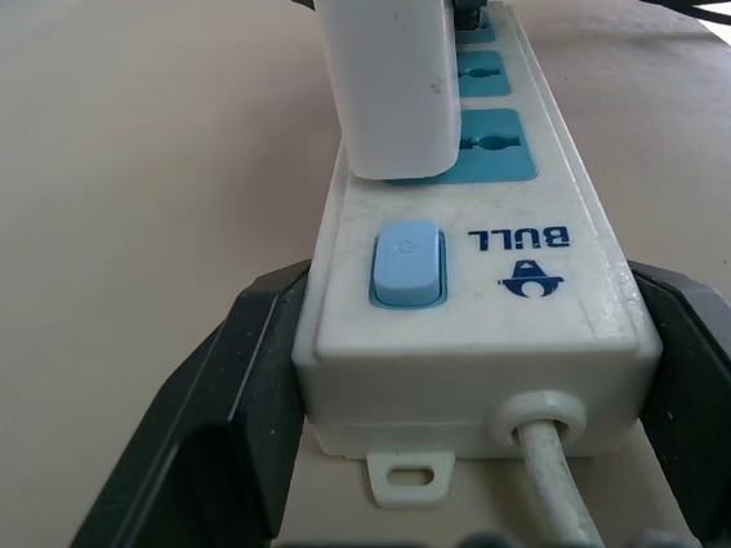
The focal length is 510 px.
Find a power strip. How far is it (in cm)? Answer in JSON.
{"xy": [539, 332], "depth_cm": 7.9}
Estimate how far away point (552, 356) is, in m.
0.077
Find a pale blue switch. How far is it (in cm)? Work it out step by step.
Location: (408, 267)
Edge pixels: (375, 265), (439, 262)
Size in the image = √((439 − 375)² + (265 − 262)²) = 64 px
Real size ≈ 1.1 cm
Distance from the camera = focal length × real size ÷ size in the image = 510 × 1.1 ÷ 64 = 8.8 cm
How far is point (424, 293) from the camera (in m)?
0.085
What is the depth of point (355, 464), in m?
0.102
